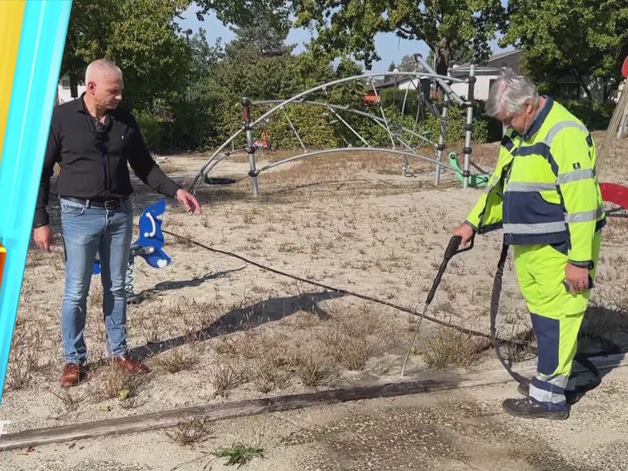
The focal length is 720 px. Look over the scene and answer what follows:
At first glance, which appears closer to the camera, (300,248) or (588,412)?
(588,412)

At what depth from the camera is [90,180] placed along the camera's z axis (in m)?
3.96

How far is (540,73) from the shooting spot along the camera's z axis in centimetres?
3810

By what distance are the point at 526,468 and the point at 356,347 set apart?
1.63 metres

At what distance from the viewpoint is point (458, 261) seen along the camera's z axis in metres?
7.99

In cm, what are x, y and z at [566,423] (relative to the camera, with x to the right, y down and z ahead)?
(136, 101, 394)

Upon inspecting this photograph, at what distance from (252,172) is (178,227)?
3.63 m

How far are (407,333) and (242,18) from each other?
1242 inches

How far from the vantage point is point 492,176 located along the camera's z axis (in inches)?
162

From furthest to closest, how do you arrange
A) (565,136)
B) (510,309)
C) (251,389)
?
1. (510,309)
2. (251,389)
3. (565,136)

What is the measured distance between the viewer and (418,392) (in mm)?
4273

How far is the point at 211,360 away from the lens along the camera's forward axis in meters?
4.73

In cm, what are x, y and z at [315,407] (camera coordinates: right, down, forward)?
(1, 95, 402)

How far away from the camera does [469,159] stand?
14.2m

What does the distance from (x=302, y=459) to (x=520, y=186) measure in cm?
176

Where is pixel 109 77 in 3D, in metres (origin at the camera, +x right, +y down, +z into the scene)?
(-1.06, -0.82, 3.74)

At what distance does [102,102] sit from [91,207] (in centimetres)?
59

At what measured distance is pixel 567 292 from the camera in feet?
12.5

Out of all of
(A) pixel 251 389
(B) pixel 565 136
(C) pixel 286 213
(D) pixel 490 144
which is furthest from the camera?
(D) pixel 490 144

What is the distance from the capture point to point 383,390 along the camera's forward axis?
428 cm

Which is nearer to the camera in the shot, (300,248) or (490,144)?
(300,248)

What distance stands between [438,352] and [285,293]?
80.7 inches

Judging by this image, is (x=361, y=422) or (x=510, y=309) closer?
(x=361, y=422)
